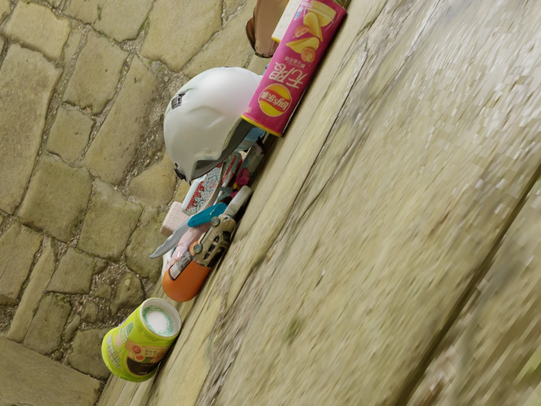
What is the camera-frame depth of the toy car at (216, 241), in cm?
85.5
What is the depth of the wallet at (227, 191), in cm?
109.4
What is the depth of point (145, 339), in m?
0.897
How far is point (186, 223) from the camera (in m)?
1.103
